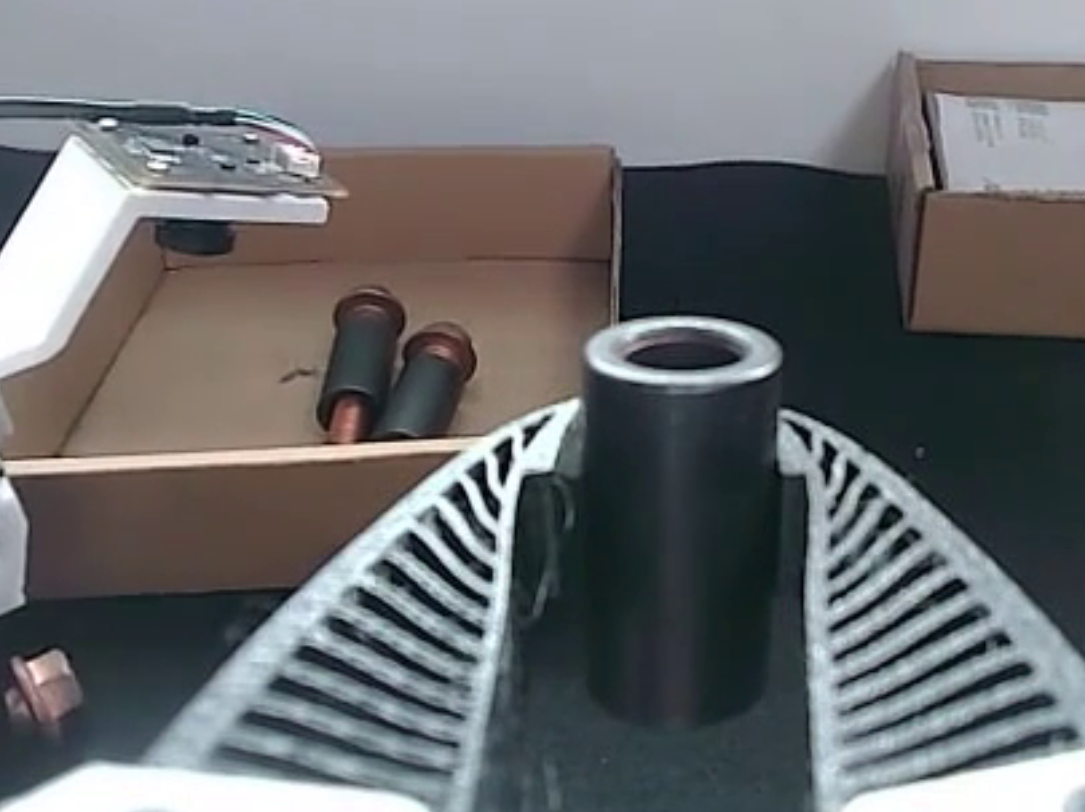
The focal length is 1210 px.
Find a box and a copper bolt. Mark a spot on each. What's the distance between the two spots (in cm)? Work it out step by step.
Box: at (1078, 266), depth: about 36.7 cm
Copper bolt: at (41, 695), depth: about 25.4 cm
Gap in the image plane: about 26.4 cm
Depth gap = 36.7 - 25.4 = 11.3 cm
Distance = sqrt(gap in the image plane^2 + depth gap^2) = sqrt(26.4^2 + 11.3^2) = 28.7 cm
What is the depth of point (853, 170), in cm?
48.5
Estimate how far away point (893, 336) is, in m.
0.383
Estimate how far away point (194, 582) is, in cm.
28.5
